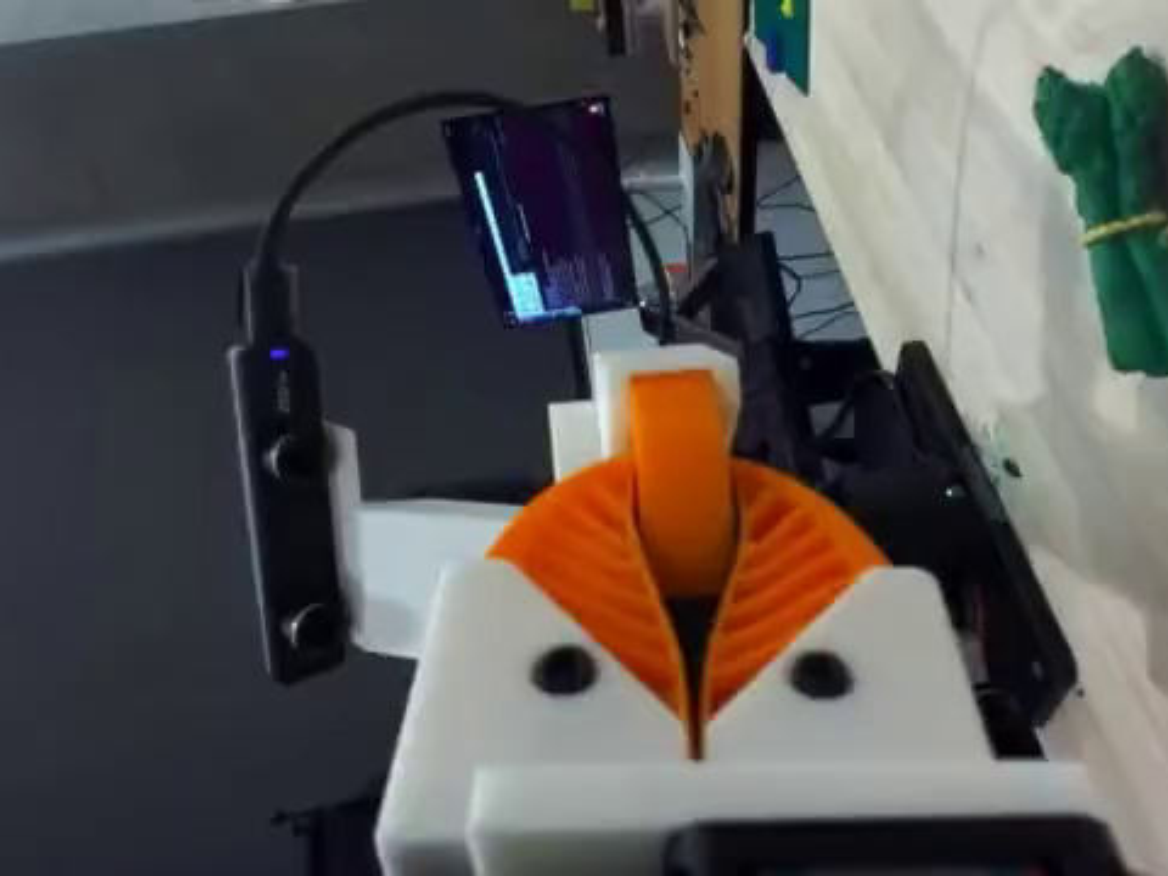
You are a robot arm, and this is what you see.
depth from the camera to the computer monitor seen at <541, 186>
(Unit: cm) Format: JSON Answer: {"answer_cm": 213.8}
